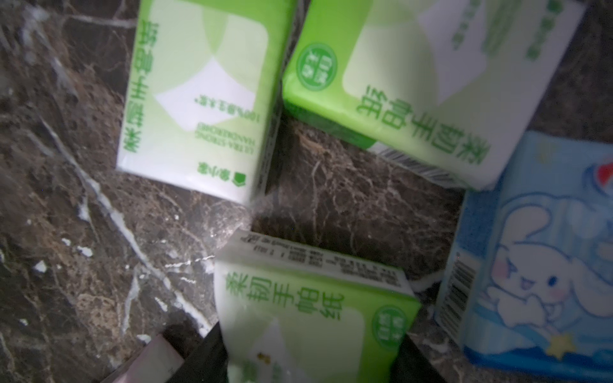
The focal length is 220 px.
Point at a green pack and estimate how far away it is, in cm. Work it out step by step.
Location: (275, 304)
Opposite edges: (216, 306), (420, 306)
Span in pixels = 420 - 216 = 204 px
Actual span ≈ 6.3 cm
Depth = focal length · actual span / span in pixels = 220 · 6.3 / 204 = 6.8 cm
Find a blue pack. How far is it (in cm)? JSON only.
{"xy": [524, 304], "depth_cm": 6.7}
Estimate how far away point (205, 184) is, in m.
0.073
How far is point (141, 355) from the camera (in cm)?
9.4
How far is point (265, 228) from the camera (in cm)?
10.2
